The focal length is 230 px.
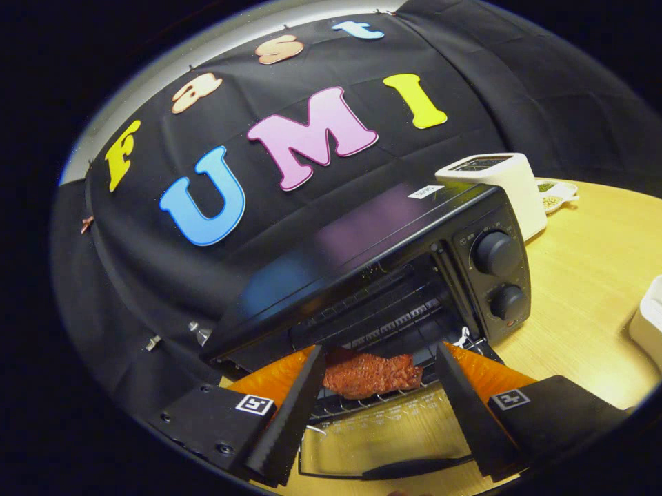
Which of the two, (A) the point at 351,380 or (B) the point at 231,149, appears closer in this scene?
(A) the point at 351,380

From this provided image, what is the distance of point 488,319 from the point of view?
6.05 inches

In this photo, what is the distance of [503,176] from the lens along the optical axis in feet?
0.791

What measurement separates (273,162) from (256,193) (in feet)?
0.412

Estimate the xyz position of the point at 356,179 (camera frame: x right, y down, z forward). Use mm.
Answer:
(73, -253, 693)

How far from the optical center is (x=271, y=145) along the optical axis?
656mm

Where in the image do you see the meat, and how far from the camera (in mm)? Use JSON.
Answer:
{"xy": [372, 374], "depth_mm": 167}

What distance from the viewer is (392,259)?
0.434 ft

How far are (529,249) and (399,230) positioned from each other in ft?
0.959

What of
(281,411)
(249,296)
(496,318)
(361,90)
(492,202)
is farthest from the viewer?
(361,90)

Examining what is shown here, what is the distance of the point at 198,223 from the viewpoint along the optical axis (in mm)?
703

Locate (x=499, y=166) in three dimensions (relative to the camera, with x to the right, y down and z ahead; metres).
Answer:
(0.240, -0.146, 0.245)

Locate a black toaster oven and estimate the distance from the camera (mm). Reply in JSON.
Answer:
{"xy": [383, 269], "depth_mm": 133}

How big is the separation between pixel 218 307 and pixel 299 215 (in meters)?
0.497

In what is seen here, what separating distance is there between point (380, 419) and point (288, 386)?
0.611 ft

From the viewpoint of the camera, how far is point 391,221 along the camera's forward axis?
18.1 cm

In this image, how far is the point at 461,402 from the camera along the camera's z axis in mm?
69

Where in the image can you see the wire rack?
(369,403)

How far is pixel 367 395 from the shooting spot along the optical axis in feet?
0.528

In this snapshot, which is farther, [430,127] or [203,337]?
[430,127]
